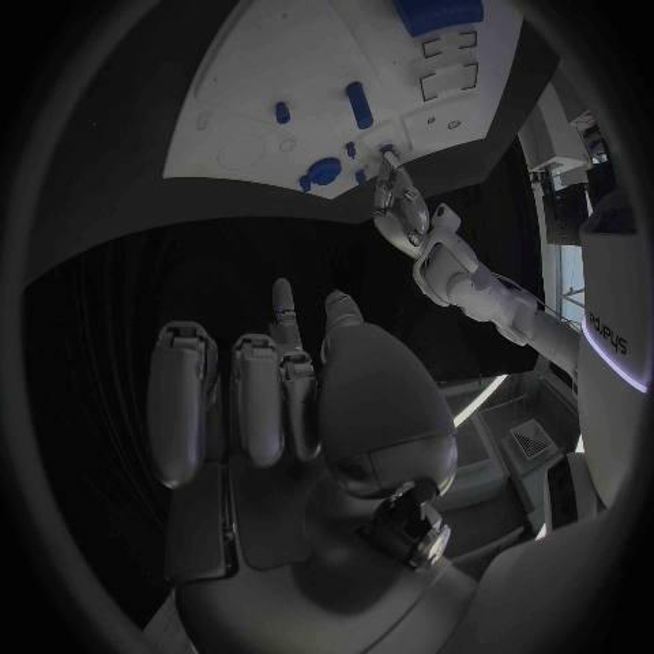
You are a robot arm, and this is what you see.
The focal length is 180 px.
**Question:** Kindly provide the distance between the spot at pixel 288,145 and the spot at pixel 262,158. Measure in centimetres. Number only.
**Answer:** 3.9

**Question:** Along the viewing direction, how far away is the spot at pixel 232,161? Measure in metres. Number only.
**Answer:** 0.184

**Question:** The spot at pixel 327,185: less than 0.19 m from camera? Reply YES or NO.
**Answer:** NO

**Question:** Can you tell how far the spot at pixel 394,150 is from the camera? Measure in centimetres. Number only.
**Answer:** 25.3

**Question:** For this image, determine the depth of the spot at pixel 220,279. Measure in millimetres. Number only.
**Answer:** 673

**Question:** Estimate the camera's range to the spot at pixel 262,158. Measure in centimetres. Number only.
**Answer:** 20.4

